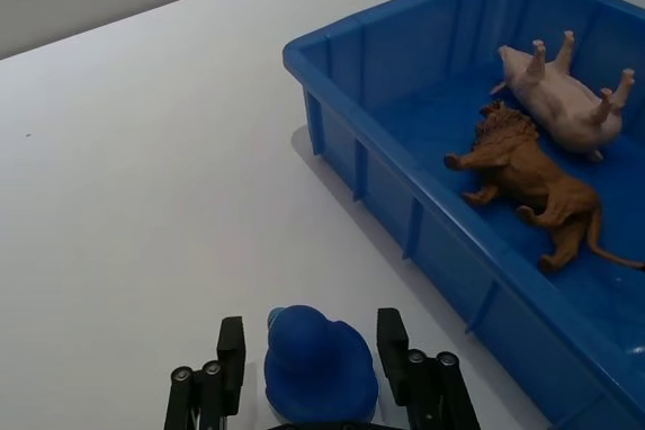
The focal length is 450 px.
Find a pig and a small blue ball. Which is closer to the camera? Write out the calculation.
Pig: at (562, 99), depth ≈ 24.8 cm
Small blue ball: at (319, 363), depth ≈ 15.9 cm
Depths: 15.9 < 24.8
Closer: small blue ball
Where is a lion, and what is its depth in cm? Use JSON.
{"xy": [521, 171], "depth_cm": 22.3}
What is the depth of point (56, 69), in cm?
38.3
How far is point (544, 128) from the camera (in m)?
0.272
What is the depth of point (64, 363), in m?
0.211
